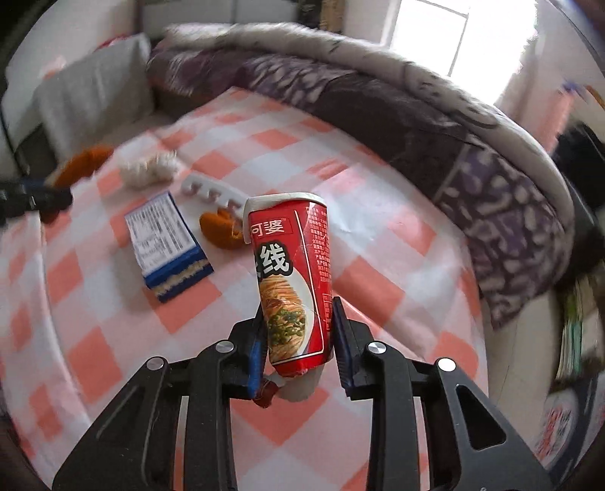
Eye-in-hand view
<question>Can you tell if the point at (366, 340) is closer to the camera than the point at (116, 320)?</question>
<answer>Yes</answer>
<question>Report the depth value at the point at (334, 158).</question>
<answer>About 0.309 m</answer>
<question>Quick one: depth of the point at (337, 229)?</question>
<answer>About 0.230 m</answer>
<question>checking depth order, the point at (301, 277) or the point at (248, 249) nearer the camera?</question>
<answer>The point at (301, 277)</answer>
